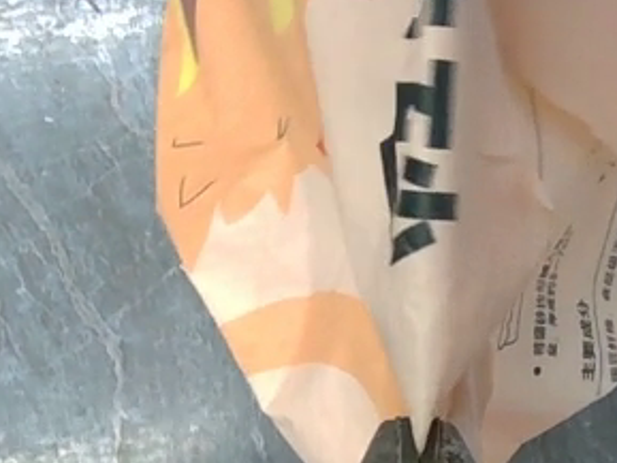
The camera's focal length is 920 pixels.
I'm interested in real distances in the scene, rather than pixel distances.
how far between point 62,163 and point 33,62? 3.0 centimetres
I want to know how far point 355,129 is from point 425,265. 2.7 centimetres
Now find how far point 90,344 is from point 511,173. 17.7 centimetres
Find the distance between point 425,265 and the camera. 12.4 centimetres
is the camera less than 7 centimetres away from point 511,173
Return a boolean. false
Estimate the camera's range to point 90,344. 28.4 centimetres
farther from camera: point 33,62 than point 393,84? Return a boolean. true
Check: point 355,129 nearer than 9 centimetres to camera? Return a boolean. false
